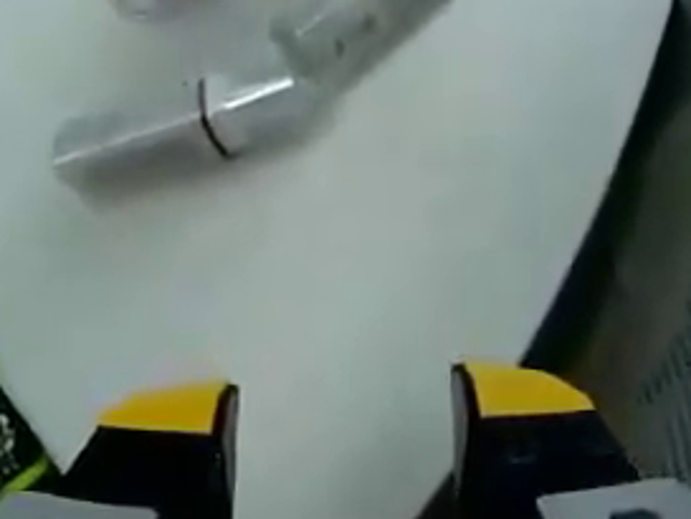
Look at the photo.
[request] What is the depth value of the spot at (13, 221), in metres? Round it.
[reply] Approx. 0.25m
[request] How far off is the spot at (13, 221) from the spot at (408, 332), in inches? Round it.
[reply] Approx. 8in
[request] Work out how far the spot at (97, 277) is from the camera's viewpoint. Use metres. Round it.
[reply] Approx. 0.22m
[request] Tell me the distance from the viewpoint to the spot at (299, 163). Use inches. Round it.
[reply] Approx. 9in
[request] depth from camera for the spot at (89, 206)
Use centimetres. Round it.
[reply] Approx. 24cm
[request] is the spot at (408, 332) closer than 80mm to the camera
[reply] No
